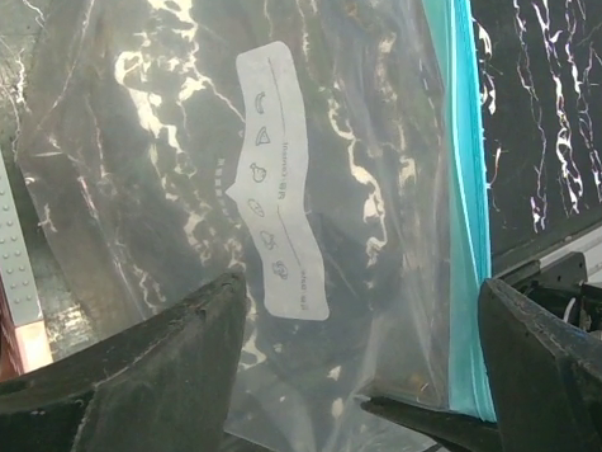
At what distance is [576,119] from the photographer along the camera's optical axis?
1.825 ft

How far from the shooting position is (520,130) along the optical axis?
0.513 metres

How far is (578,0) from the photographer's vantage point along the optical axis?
54.9 centimetres

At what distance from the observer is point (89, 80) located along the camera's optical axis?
0.328 m

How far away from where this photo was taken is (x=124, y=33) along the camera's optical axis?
0.336 meters

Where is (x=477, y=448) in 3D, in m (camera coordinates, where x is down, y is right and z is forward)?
(0.070, 0.055, 0.167)

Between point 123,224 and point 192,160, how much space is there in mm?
57

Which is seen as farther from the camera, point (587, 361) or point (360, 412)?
point (360, 412)

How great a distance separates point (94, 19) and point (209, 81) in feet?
0.239

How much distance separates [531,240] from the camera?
0.529m

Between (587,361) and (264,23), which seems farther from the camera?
(264,23)

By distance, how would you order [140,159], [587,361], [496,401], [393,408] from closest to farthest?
[587,361], [496,401], [393,408], [140,159]

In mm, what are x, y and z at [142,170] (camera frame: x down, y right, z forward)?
(-33, -94, 344)

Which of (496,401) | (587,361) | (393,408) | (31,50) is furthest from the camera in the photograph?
(31,50)

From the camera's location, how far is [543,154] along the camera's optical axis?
1.742ft

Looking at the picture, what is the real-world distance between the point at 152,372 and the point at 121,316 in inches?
10.47

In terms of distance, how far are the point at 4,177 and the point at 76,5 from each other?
0.136m

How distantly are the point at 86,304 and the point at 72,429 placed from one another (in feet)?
0.927

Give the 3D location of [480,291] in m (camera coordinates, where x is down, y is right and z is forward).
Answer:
(0.018, 0.048, 0.143)

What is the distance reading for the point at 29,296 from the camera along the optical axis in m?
0.242

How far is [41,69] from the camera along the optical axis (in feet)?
1.037

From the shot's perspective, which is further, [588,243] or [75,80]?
[588,243]

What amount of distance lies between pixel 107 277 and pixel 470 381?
0.798 feet
